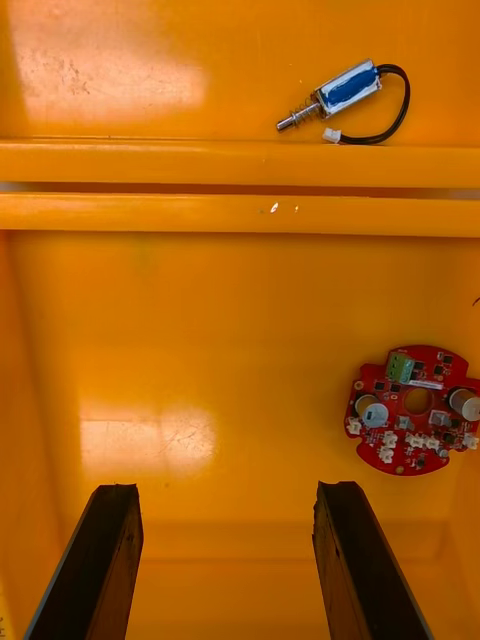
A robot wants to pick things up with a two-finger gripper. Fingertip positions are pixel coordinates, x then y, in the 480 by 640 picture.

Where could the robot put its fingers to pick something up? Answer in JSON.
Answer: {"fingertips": [[308, 66], [336, 137]]}

